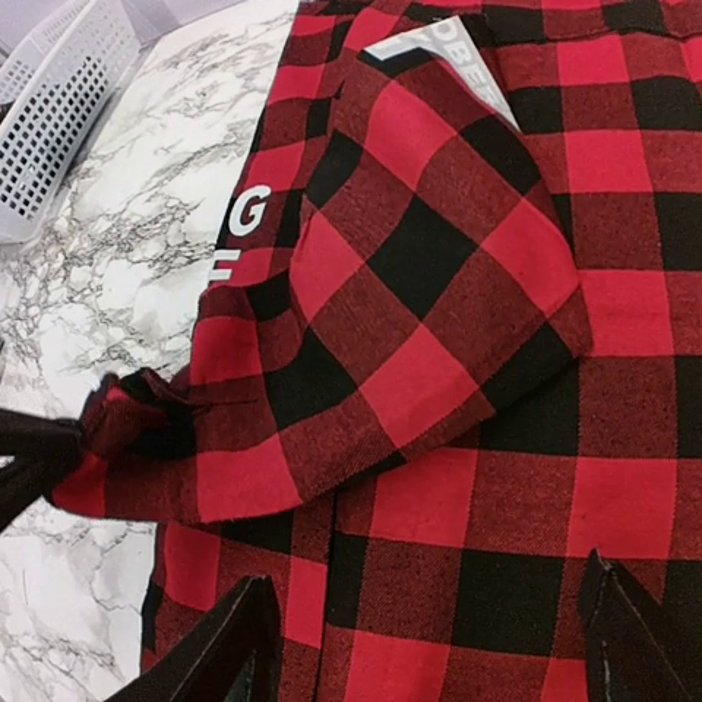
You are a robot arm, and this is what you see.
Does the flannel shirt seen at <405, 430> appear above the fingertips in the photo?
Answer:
Yes.
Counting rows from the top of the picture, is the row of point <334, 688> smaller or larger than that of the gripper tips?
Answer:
Larger.
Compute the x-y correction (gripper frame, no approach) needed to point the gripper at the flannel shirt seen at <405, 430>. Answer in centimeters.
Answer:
Left by 0.3 centimeters / down by 2.2 centimeters.
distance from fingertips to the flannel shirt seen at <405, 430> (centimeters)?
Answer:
9.5 centimeters.
